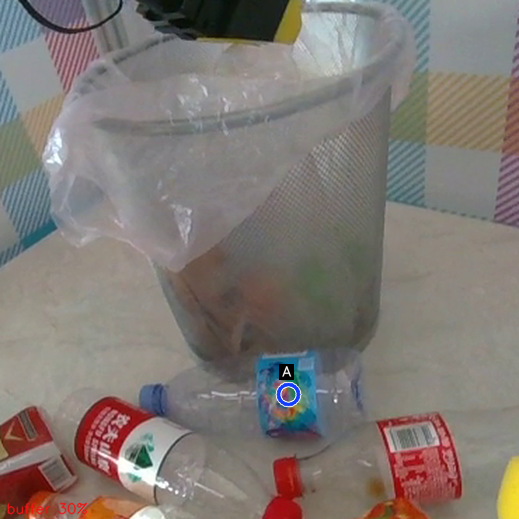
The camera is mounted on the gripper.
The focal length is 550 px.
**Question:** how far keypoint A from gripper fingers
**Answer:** 14 inches

